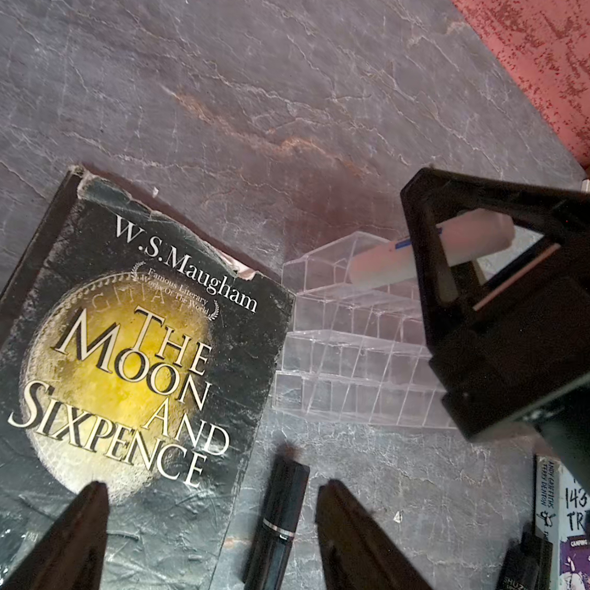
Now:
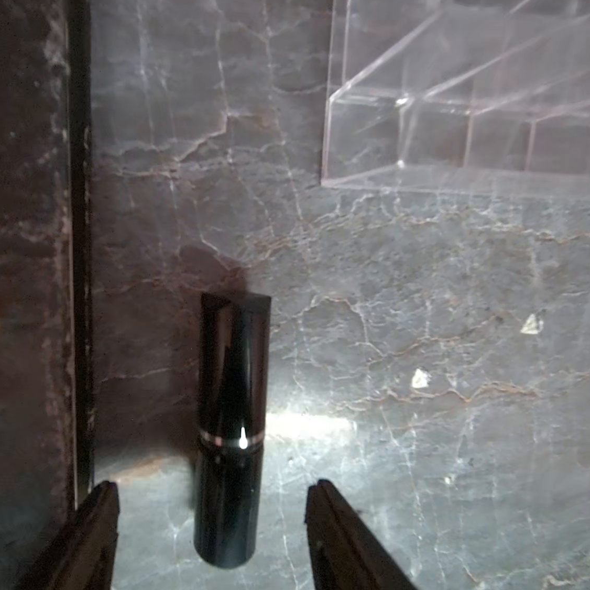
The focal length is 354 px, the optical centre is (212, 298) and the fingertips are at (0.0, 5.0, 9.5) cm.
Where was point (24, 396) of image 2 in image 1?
[224, 481]
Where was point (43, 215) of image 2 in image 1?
[256, 410]
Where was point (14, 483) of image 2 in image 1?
[205, 524]
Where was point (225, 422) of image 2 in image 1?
[283, 521]
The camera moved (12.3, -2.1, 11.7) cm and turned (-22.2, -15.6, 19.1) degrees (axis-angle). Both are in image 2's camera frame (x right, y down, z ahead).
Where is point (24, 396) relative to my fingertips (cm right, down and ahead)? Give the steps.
Same point in image 1: (224, 481)
Lens distortion: small
With the camera's turn undone = (224, 481) rotated by (22.2, 15.6, -19.1) degrees = (352, 309)
Shift in x = 352 − 24 = 328 px
Pixels from centre = 352 − 212 = 140 px
Depth = (focal length × move right − pixels from centre × move ahead) ÷ shift = (354 × 12.3 − 140 × 11.7) ÷ 328 = (4354.2 − 1638) ÷ 328 = 2716.2 ÷ 328 = 8.3 cm
Right of the camera = (x − centre x) × depth ÷ focal length = (24 − 212) × 8.3 ÷ 354 = -4.4 cm
Down from the camera = (y − centre y) × depth ÷ focal length = (396 − 298) × 8.3 ÷ 354 = 2.3 cm
From the fingertips = (right, down, depth) − fingertips = (-4.4, 2.3, 8.3) − (0.0, 5.0, 9.5) = (-4.4, -2.7, -1.2) cm
Would the fingertips close on that exact spot? no
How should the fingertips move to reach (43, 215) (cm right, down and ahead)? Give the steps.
Same point in image 1: (256, 410)
Lens distortion: small
With the camera's turn undone = (256, 410) rotated by (22.2, 15.6, -19.1) degrees = (369, 236)
Shift in x = 369 − 43 = 326 px
Pixels from centre = 369 − 212 = 157 px
Depth = (focal length × move right − pixels from centre × move ahead) ÷ shift = (354 × 12.3 − 157 × 11.7) ÷ 326 = (4354.2 − 1836.9) ÷ 326 = 2517.3 ÷ 326 = 7.7 cm
Right of the camera = (x − centre x) × depth ÷ focal length = (43 − 212) × 7.7 ÷ 354 = -3.7 cm
Down from the camera = (y − centre y) × depth ÷ focal length = (215 − 298) × 7.7 ÷ 354 = -1.8 cm
From the fingertips = (right, down, depth) − fingertips = (-3.7, -1.8, 7.7) − (0.0, 5.0, 9.5) = (-3.7, -6.8, -1.8) cm
Would the fingertips close on that exact spot? no
